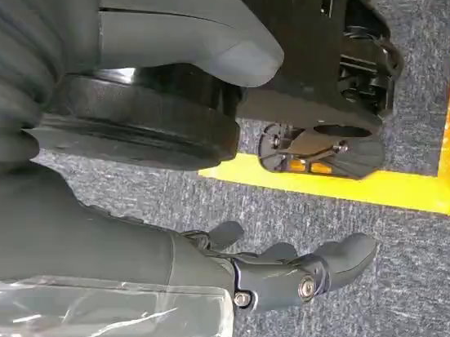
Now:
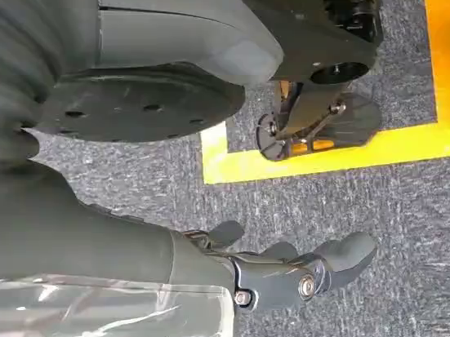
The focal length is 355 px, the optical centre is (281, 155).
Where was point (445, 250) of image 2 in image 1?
[411, 301]
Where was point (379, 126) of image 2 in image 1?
[379, 166]
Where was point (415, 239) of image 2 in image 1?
[385, 283]
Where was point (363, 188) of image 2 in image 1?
[348, 220]
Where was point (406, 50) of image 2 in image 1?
[425, 97]
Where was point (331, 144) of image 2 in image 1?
[330, 170]
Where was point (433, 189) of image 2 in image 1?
[415, 240]
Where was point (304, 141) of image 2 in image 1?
[303, 162]
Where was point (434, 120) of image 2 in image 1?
[434, 174]
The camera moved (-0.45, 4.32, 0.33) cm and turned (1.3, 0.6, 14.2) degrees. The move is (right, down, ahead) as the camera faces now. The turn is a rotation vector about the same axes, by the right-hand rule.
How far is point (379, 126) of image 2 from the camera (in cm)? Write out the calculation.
Same point in image 1: (379, 166)
Lens distortion: small
Without the rotation = (379, 166) rotated by (-1.3, -0.6, -14.2) degrees = (376, 150)
Shift in y = 150 − 126 = 24 px
Pixels from centre = 150 − 155 = -5 px
Depth = (focal length × move down − pixels from centre × move ahead) / shift = (355 × 4.32 − (-5) × 0.33) / 24 = (1533.6 − (-1.65)) / 24 = 1535.25 / 24 = 64.0 cm
